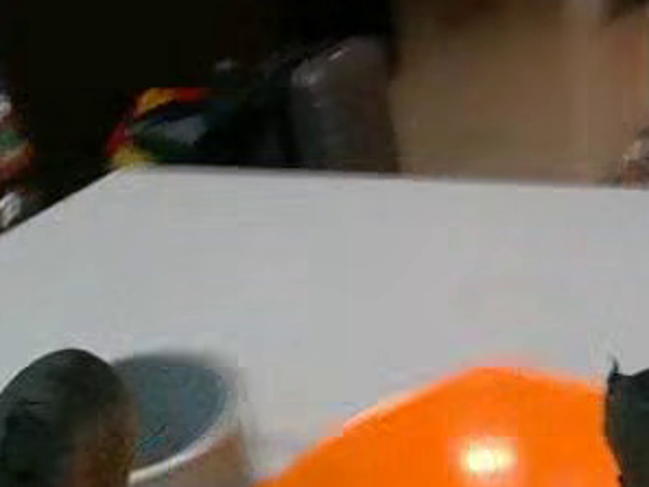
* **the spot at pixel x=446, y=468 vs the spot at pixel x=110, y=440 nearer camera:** spot at pixel x=110, y=440
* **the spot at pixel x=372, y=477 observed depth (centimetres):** 31.7
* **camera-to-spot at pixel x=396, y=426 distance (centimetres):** 32.6
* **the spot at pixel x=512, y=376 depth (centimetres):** 33.0
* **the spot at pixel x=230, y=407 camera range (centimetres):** 31.0
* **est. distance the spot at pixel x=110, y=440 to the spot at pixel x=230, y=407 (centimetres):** 22.6
